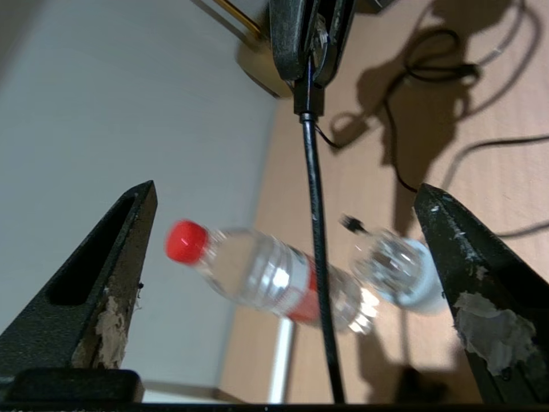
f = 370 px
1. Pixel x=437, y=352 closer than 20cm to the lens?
nope
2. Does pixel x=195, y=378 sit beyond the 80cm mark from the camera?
nope
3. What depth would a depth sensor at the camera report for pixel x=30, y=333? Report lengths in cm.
6.6cm
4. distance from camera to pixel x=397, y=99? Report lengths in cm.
46.5cm
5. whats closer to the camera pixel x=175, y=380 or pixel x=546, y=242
pixel x=546, y=242
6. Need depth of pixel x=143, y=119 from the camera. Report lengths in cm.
51.7cm
